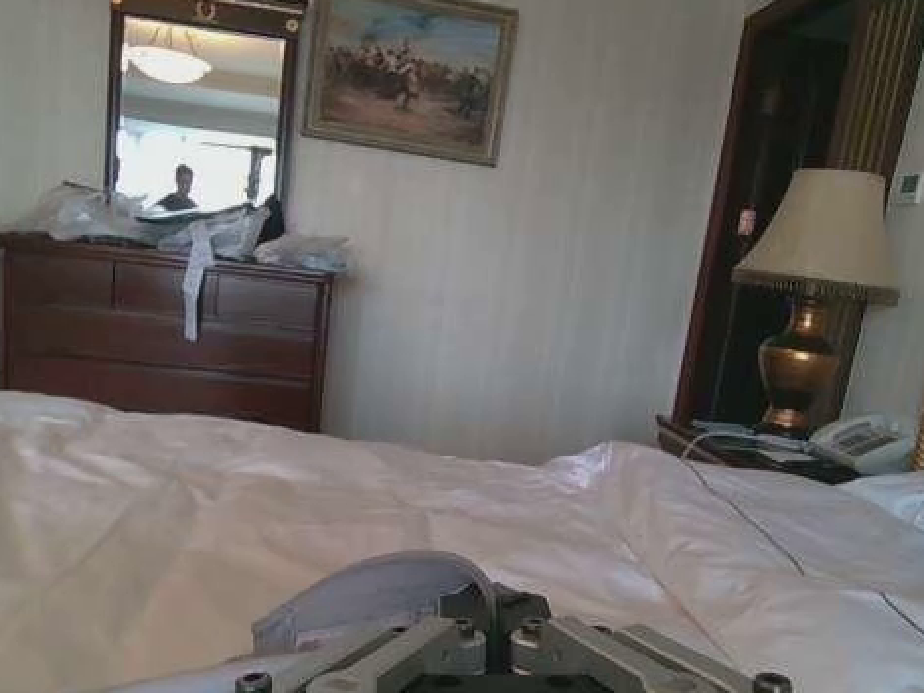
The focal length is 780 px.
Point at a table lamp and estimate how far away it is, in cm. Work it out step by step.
Pixel: (822, 251)
Edge pixels: (801, 171), (827, 384)
Size in pixels = √((827 − 801)² + (384 − 171)²) = 215 px
Physical size ≈ 58.9 cm
Depth = focal length × physical size ÷ size in pixels = 780 × 58.9 ÷ 215 = 213.7 cm
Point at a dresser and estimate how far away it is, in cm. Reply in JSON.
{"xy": [89, 314], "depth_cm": 273.5}
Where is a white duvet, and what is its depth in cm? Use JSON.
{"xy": [32, 551], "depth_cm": 77.2}
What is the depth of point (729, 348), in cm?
338.6
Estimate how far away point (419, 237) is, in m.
3.29
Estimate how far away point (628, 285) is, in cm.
343.6
